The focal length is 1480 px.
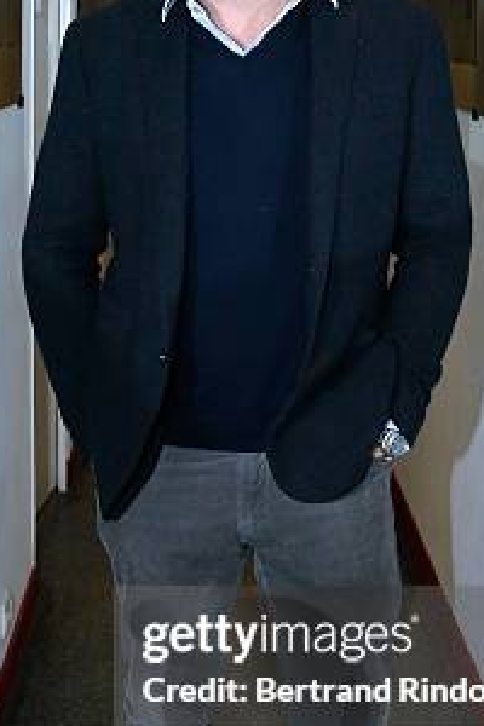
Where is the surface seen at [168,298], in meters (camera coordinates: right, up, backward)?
(-0.10, 0.09, -2.00)

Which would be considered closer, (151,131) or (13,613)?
(151,131)

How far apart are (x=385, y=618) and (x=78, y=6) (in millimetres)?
3530

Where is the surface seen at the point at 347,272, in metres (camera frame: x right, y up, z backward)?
(0.14, 0.12, -2.03)

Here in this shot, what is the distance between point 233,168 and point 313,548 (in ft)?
1.81

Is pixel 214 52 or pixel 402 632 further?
pixel 402 632

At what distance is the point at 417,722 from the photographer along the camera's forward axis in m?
3.54

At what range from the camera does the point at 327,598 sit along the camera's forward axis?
7.06 ft

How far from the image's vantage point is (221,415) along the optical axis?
2.10 metres

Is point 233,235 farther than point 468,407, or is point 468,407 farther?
point 468,407

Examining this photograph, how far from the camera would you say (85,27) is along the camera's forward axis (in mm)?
2085

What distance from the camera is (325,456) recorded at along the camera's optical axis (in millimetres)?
2041

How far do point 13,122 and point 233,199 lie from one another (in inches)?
77.2

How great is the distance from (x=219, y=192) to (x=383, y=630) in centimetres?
70

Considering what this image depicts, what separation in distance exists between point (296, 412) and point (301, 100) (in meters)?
0.43

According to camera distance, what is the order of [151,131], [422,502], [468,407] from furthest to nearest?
1. [422,502]
2. [468,407]
3. [151,131]

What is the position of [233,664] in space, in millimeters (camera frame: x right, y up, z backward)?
(-22, -796, -3872)

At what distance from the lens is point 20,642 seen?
3886 millimetres

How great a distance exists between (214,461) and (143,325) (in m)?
0.23

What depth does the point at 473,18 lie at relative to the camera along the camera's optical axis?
12.5ft

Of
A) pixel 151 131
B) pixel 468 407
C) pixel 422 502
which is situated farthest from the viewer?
pixel 422 502

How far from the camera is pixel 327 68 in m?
2.00

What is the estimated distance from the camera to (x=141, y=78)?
2.03m
